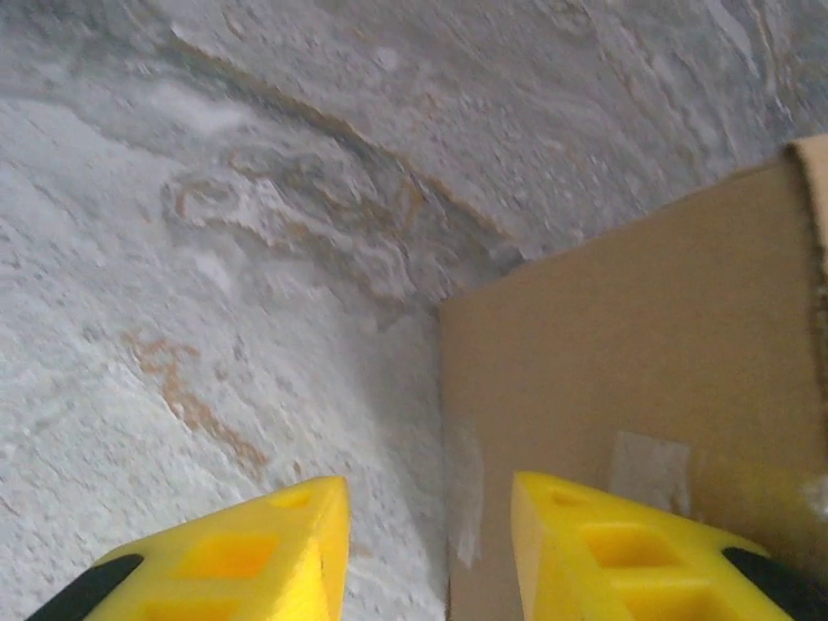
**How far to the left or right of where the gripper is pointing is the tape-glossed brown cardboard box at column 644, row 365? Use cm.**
4 cm to the right

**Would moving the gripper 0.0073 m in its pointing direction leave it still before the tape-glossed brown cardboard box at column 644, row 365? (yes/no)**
yes

